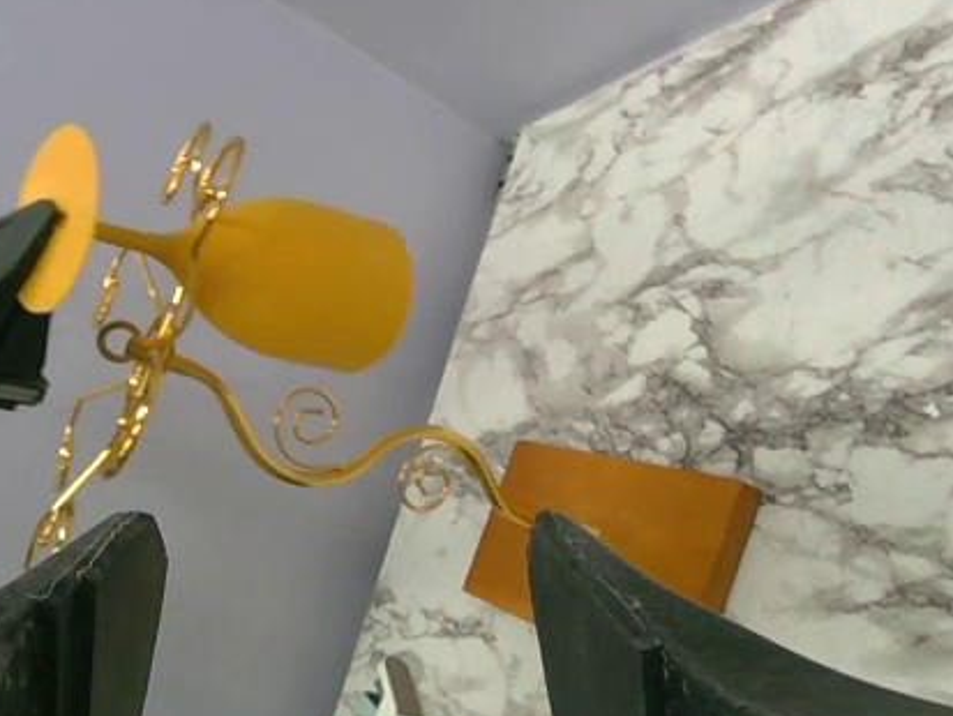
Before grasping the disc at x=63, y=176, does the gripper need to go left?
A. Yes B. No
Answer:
A. Yes
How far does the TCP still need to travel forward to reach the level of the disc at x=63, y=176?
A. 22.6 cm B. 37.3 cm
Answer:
A. 22.6 cm
